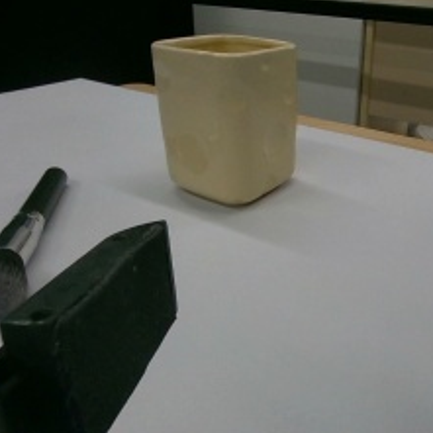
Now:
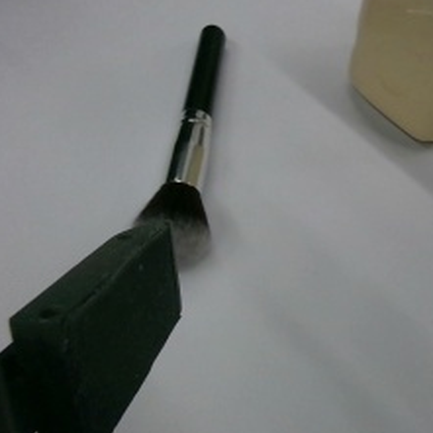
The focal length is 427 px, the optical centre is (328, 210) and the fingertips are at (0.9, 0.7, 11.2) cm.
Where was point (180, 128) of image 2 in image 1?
[12, 220]
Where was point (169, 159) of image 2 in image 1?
out of view
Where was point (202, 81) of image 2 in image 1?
[40, 195]
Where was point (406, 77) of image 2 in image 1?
[201, 154]
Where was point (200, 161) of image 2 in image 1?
[27, 238]
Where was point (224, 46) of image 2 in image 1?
[65, 180]
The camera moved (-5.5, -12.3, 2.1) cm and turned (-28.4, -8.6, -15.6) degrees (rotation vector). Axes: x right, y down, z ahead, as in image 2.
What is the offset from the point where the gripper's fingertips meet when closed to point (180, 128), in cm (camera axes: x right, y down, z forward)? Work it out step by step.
In image 1: (12, 220)
Lens distortion: small
With the camera's turn undone = (12, 220) rotated by (28.4, 8.6, 15.6) degrees = (99, -84)
Parallax in y = -84 - 128 = -212 px
Pixels from centre = -84 - 210 = -294 px
Depth = (focal length × move down - pixels from centre × move ahead) / parallax = (427 × (-12.3) - (-294) × 2.1) / (-212) = (-5252.1 - (-617.4)) / (-212) = -4634.7 / (-212) = 21.9 cm
Right of the camera = (x - centre x) × depth / focal length = (180 - 328) × 21.9 / 427 = -7.6 cm
Down from the camera = (y - centre y) × depth / focal length = (128 - 210) × 21.9 / 427 = -4.2 cm
From the fingertips = (right, down, depth) - fingertips = (-7.6, -4.2, 21.9) - (0.9, 0.7, 11.2) = (-8.5, -4.9, 10.7) cm
Between the fingers? no
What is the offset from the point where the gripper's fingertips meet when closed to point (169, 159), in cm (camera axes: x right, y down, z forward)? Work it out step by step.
In image 1: out of view, so can't triangulate
Estimated depth ≈ 22.9 cm
Right of the camera = (x - centre x) × depth / focal length = (169 - 328) × 22.9 / 427 = -8.5 cm
Down from the camera = (y - centre y) × depth / focal length = (159 - 210) × 22.9 / 427 = -2.7 cm
From the fingertips = (right, down, depth) - fingertips = (-8.5, -2.7, 22.9) - (0.9, 0.7, 11.2) = (-9.4, -3.4, 11.7) cm
Between the fingers? no
